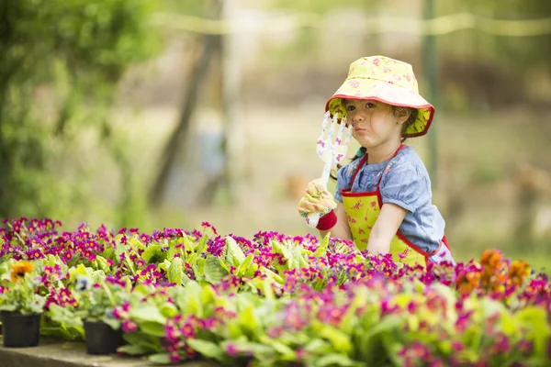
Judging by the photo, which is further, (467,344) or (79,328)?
(79,328)

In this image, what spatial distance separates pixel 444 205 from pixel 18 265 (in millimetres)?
11694

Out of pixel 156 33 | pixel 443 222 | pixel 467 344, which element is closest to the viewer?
pixel 467 344

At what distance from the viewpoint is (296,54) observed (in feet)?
57.0

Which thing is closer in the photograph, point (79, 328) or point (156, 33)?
point (79, 328)

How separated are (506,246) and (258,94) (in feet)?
10.2

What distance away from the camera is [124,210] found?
15.1 metres

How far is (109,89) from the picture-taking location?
14.5 m

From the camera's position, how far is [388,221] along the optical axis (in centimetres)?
682

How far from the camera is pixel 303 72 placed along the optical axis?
1760 centimetres

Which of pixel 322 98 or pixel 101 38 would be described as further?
pixel 322 98

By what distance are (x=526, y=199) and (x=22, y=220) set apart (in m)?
10.9

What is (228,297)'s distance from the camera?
530 cm

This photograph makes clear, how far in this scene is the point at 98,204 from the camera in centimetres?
1498

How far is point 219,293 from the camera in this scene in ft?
17.5

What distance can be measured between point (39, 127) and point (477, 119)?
6249mm

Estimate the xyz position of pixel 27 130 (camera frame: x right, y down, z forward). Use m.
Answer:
(-2.19, -0.46, 14.03)

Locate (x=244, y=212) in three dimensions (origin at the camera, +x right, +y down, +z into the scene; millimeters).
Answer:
(-322, 302, 16672)

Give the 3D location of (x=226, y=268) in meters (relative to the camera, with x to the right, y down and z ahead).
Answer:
(-0.20, 0.34, 6.43)

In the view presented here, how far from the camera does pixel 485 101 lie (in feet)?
61.7

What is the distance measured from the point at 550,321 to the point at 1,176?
9.88 m

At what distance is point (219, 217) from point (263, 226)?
52 centimetres

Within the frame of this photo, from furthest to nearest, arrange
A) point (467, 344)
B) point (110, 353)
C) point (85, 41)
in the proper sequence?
point (85, 41) > point (110, 353) > point (467, 344)
